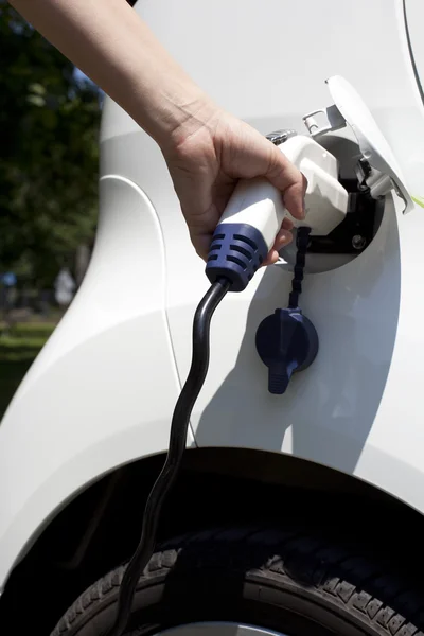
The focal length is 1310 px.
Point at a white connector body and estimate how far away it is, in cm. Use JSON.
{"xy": [270, 199], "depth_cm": 126.3}
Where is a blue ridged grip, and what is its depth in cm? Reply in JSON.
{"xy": [235, 254], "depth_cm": 122.2}
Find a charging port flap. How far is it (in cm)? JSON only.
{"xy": [367, 139], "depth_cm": 124.6}
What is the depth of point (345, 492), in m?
1.39
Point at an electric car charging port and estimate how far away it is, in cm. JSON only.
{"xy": [354, 217], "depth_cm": 134.5}
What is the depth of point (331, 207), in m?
1.32
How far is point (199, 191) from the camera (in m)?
1.28
